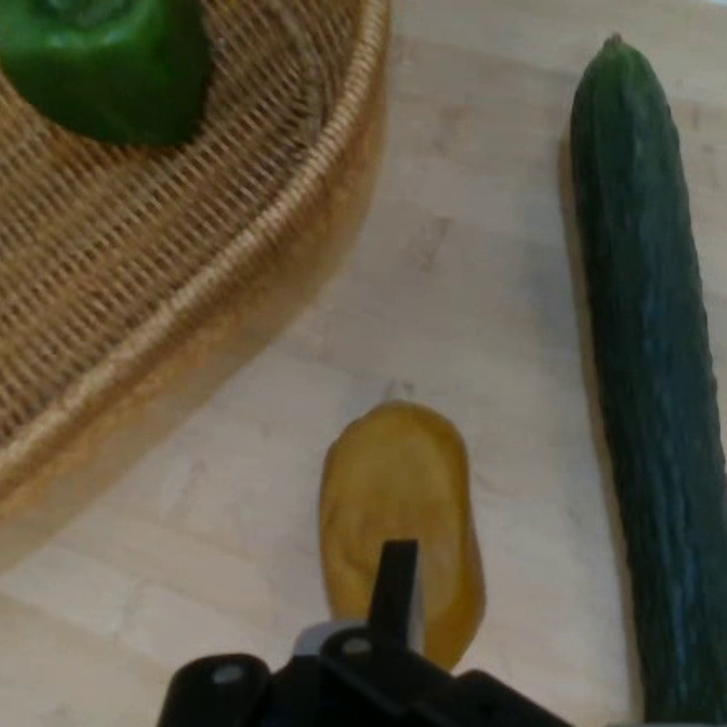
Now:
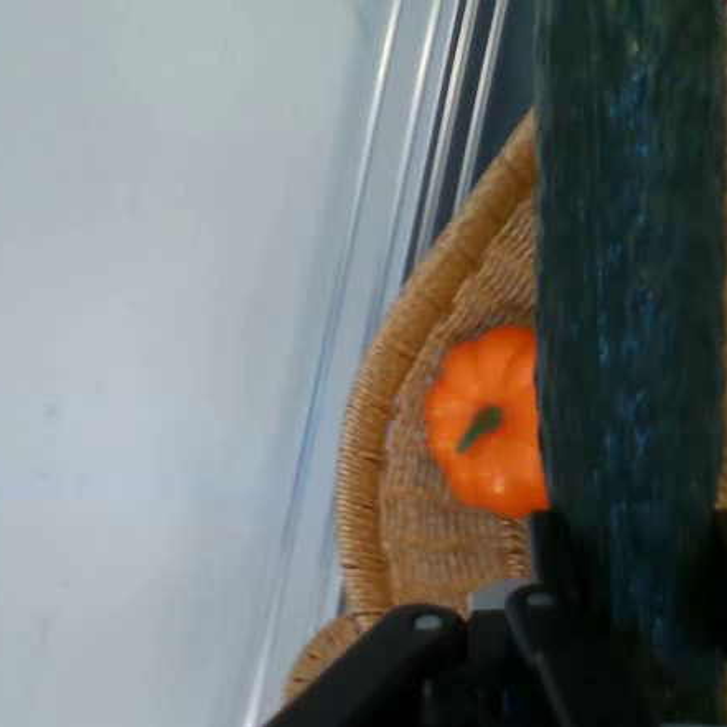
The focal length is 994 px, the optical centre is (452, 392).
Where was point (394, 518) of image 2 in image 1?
out of view
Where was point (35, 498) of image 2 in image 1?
out of view
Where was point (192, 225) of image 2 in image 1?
out of view
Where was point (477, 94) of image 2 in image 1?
out of view
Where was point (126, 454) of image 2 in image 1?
out of view
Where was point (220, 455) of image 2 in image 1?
out of view
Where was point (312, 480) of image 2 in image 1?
out of view
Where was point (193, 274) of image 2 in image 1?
out of view
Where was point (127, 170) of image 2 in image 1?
out of view
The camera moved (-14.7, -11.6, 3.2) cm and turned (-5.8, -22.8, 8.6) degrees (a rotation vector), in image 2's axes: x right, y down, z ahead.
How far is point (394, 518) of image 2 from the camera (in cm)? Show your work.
Same point in image 1: out of view, so can't triangulate
Estimated depth ≈ 45.7 cm
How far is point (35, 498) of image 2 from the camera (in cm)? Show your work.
Same point in image 1: out of view, so can't triangulate
Estimated depth ≈ 49.2 cm
